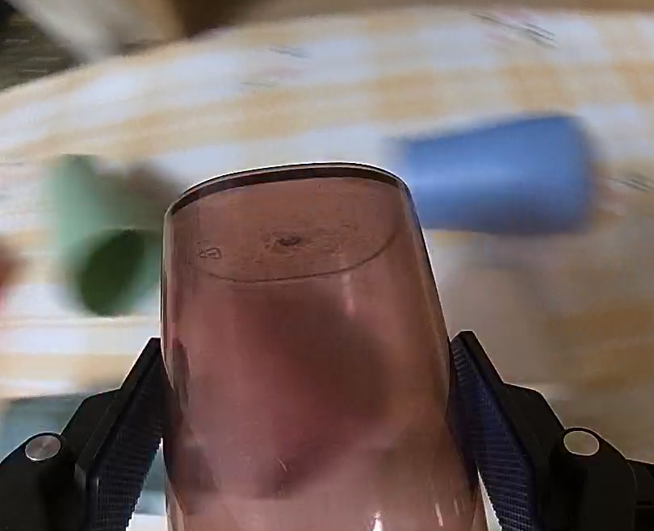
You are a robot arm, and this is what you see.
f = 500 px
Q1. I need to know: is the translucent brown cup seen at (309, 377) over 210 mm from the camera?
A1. no

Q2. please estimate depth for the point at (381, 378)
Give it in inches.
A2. The camera is 3.3 in from the point at (381, 378).

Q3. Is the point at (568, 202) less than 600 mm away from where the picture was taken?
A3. yes

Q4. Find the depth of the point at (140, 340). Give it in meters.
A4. 0.302 m or so.

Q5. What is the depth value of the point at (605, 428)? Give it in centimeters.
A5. Depth: 23.7 cm.

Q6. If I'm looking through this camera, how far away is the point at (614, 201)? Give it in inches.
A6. The point at (614, 201) sits about 11.6 in away.

